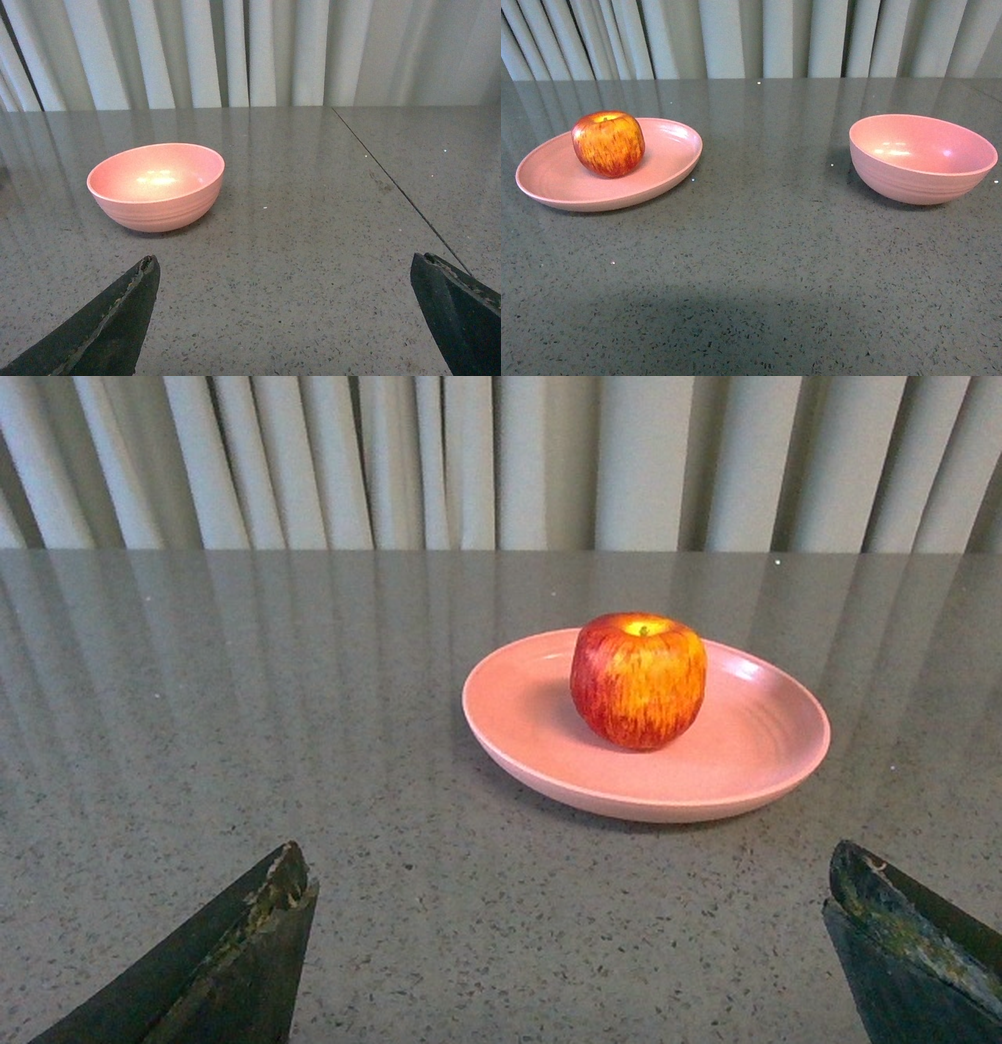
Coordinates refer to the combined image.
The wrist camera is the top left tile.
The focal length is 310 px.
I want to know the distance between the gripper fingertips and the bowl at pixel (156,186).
30.5 cm
